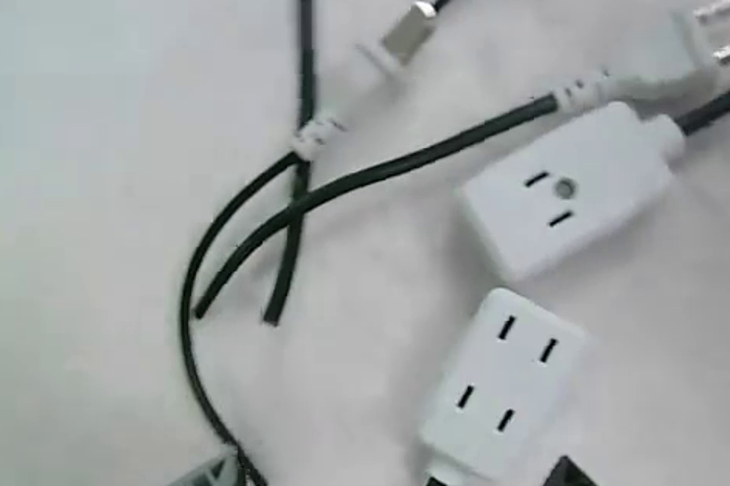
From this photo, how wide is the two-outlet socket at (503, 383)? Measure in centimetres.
3

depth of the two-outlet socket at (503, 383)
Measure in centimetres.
19

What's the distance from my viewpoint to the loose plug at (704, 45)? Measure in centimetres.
18

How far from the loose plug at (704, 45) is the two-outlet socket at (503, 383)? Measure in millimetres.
100

